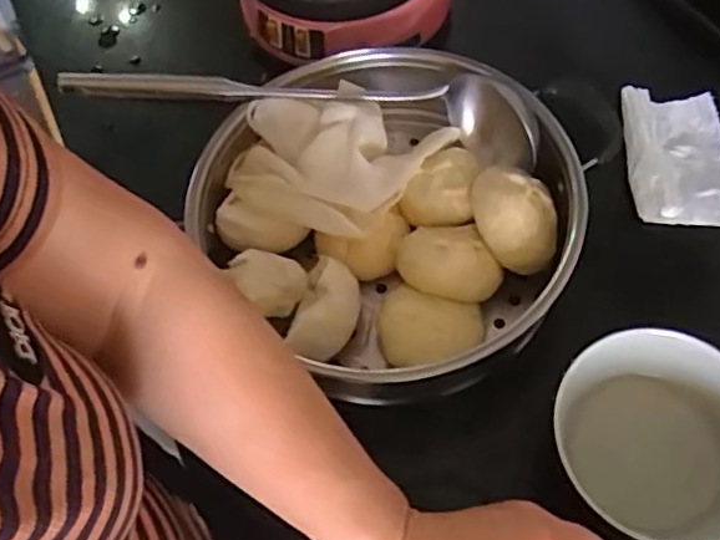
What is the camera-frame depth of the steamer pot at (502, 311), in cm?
53.2
